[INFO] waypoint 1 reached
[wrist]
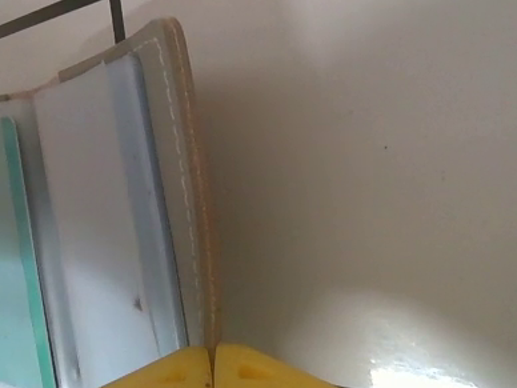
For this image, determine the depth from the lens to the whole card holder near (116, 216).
12.1 cm.
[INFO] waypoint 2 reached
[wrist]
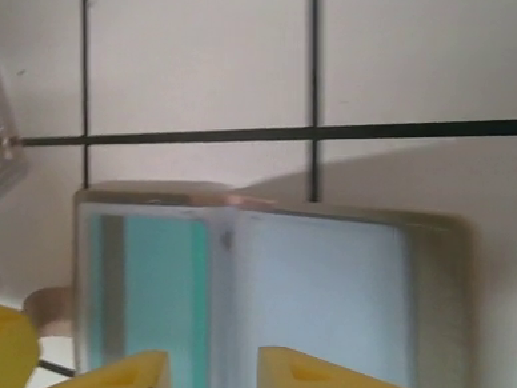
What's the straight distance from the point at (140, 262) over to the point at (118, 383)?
11.2 cm.
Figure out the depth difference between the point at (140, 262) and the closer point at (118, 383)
11.0 cm.
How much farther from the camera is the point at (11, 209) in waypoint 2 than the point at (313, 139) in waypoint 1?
12.5 cm.
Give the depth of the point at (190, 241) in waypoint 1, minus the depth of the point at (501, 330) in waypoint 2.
-3.9 cm.
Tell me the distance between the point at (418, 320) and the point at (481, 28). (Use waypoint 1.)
5.4 cm.
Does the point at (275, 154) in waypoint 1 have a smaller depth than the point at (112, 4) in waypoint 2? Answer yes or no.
Yes.
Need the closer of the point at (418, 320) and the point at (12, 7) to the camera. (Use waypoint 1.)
The point at (418, 320).
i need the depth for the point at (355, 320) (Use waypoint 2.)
15.2 cm.
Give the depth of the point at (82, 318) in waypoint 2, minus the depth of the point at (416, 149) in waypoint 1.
10.2 cm.
